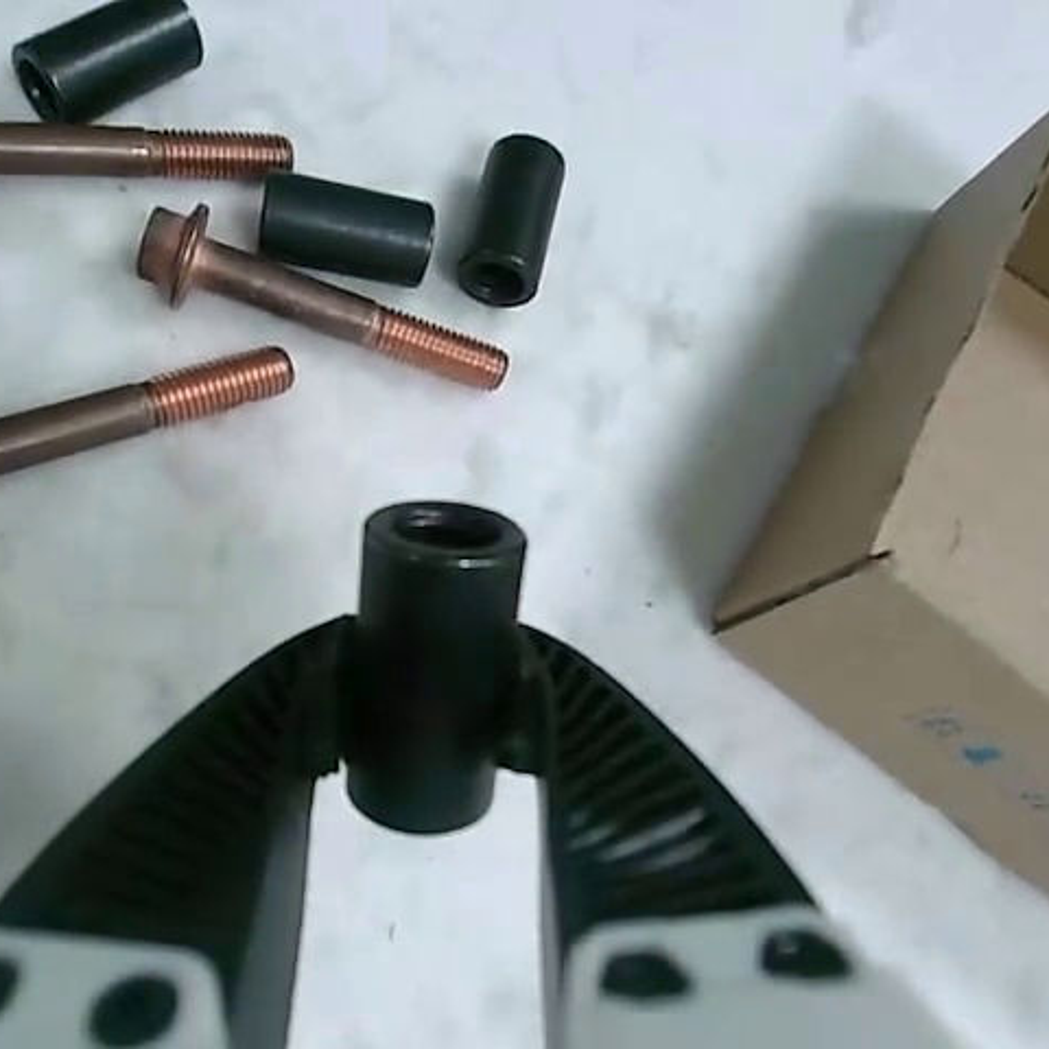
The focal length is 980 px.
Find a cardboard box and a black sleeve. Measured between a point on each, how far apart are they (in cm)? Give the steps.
Cardboard box: at (984, 525), depth ≈ 22.5 cm
Black sleeve: at (440, 634), depth ≈ 11.4 cm
Gap across the image ≈ 12.0 cm
Depth gap = 22.5 - 11.4 = 11.1 cm
Distance = sqrt(gap across the image^2 + depth gap^2) = sqrt(12.0^2 + 11.1^2) = 16.3 cm
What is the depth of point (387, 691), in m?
0.118
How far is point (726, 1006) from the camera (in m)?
0.073
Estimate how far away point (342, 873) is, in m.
0.165
